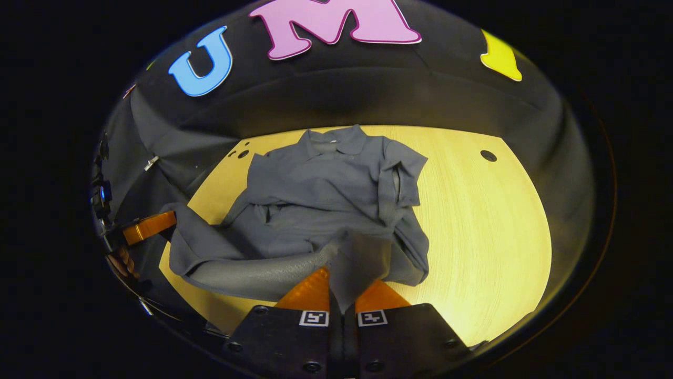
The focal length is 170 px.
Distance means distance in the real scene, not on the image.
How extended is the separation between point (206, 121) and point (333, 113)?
22.91 inches

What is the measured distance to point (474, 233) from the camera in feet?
0.73

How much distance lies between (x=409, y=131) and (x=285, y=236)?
1.573 feet

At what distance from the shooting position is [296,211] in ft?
1.03

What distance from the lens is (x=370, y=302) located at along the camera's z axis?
0.266 ft

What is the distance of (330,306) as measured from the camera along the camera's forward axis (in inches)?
3.07

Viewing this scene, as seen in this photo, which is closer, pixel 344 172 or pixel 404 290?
pixel 404 290

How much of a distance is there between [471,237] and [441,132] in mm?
391

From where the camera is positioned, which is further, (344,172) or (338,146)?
(338,146)

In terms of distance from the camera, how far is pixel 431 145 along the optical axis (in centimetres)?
40.5

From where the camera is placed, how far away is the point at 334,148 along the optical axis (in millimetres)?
465

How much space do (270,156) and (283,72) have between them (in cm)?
29.9

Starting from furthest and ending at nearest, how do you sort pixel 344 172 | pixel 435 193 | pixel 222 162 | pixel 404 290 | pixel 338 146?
pixel 222 162 > pixel 338 146 > pixel 344 172 > pixel 435 193 > pixel 404 290

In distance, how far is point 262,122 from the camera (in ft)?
1.82

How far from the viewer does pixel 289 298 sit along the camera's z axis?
0.277 ft

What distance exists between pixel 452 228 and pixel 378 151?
0.28 m

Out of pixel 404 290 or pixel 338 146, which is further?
pixel 338 146

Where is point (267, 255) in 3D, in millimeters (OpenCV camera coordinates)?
(-128, 127, 270)

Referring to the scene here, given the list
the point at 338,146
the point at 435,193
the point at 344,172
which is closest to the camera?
the point at 435,193

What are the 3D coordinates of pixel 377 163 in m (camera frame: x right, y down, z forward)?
(0.089, -0.078, 0.368)

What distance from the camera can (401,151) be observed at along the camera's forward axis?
378mm

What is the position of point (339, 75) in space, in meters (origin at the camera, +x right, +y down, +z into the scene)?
(0.005, -0.340, 0.326)

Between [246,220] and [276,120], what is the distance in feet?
1.41
